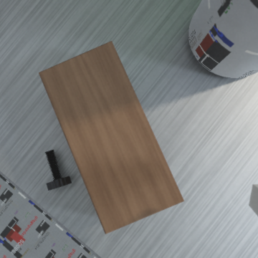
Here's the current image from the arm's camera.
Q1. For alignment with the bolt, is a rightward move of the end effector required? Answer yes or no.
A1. no

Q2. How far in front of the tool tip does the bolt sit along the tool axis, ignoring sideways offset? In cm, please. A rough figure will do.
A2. ~7 centimetres

